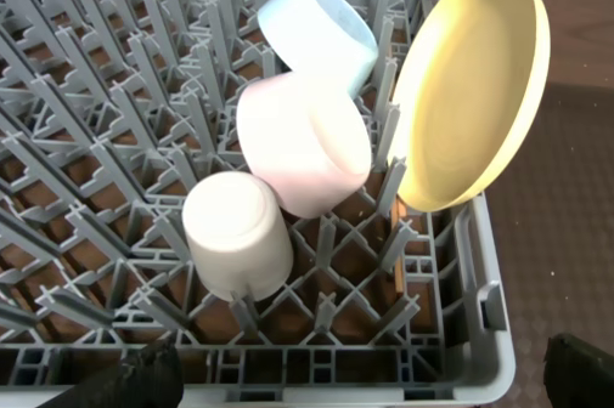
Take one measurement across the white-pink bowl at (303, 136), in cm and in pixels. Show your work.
Physical span ≈ 10.3 cm
Opposite edges: (270, 78), (338, 201)
Span in the image = √((338 - 270)² + (201 - 78)²) = 141 px
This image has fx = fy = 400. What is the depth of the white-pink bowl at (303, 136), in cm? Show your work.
Distance from the camera = focal length × physical span / span in the image = 400 × 10.3 / 141 = 29.2 cm
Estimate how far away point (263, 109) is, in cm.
27.6
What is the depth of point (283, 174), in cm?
27.6
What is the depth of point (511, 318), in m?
0.347
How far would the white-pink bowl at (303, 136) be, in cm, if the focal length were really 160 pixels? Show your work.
Distance from the camera = focal length × physical span / span in the image = 160 × 10.3 / 141 = 11.7 cm
